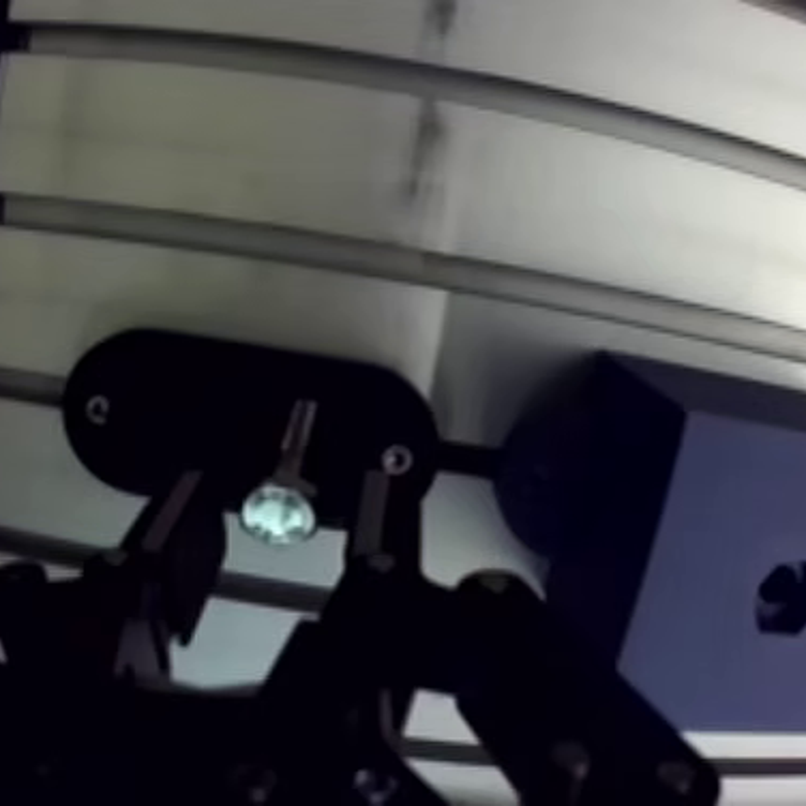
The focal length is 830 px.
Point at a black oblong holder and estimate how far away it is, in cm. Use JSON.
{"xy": [181, 401], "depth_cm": 20.9}
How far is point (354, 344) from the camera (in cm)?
22.0
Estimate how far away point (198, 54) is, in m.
0.20
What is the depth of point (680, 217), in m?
0.21
